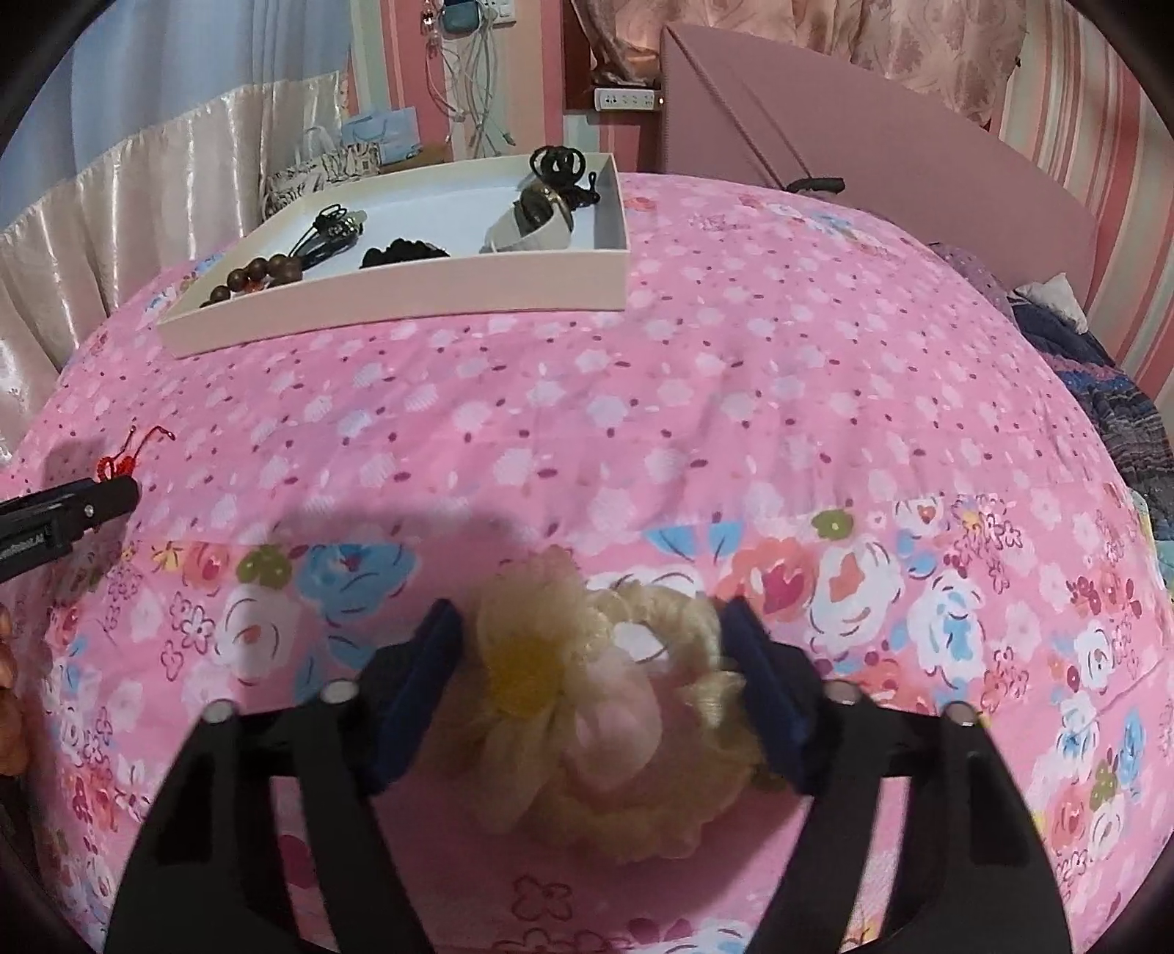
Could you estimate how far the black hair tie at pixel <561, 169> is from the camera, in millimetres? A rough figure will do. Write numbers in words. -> three hundred eighteen millimetres
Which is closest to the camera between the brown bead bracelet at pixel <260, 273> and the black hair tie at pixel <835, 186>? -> the brown bead bracelet
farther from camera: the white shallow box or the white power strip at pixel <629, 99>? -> the white power strip
